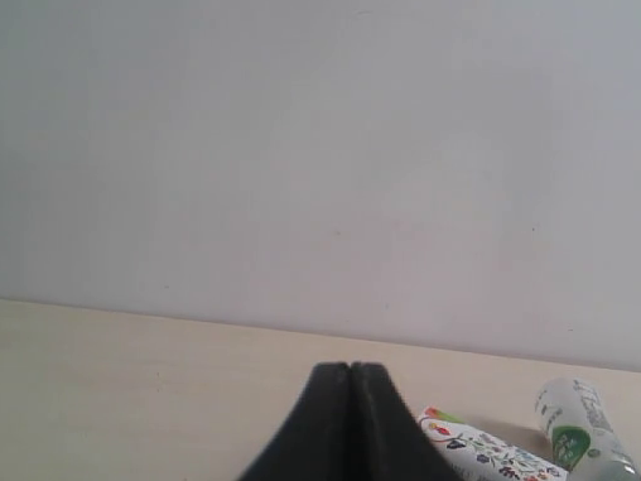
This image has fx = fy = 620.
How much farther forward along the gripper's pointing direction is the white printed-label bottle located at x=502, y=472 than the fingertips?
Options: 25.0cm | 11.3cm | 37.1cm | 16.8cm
25.0cm
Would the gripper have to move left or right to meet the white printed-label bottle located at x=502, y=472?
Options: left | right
right
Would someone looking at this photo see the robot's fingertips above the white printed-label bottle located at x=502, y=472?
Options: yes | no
yes
